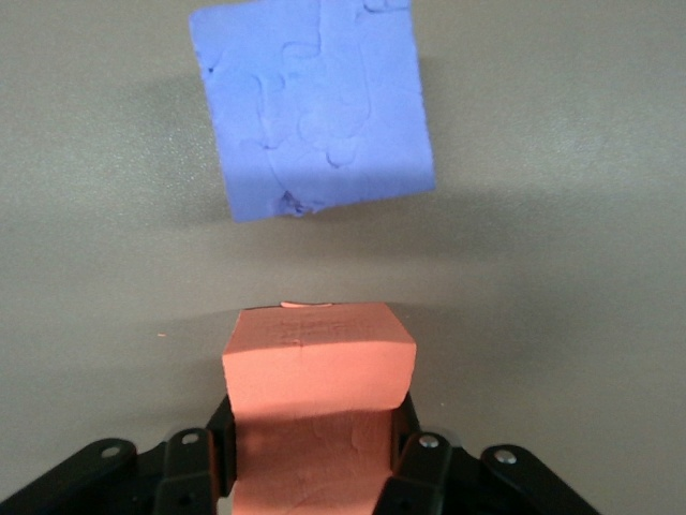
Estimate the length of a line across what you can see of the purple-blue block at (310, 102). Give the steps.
True span ≈ 6.0 cm
Opposite edges: (211, 117), (420, 87)
Span in the image = √((420 − 211)² + (117 − 87)²) = 211 px
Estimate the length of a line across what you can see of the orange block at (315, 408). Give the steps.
True span ≈ 5.2 cm
Opposite edges: (233, 408), (393, 408)
Span in the image = 393 − 233 = 160 px
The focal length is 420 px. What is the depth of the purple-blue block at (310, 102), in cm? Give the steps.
Depth = focal length × true span / span in the image = 420 × 6.0 / 211 = 11.9 cm
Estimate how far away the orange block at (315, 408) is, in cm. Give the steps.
Depth = focal length × true span / span in the image = 420 × 5.2 / 160 = 13.7 cm
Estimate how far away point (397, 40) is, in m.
0.12
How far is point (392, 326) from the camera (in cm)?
15.2
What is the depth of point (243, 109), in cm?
11.6
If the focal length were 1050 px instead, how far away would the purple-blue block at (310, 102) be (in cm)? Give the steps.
Depth = focal length × true span / span in the image = 1050 × 6.0 / 211 = 29.9 cm
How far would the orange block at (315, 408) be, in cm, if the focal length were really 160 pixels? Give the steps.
Depth = focal length × true span / span in the image = 160 × 5.2 / 160 = 5.2 cm
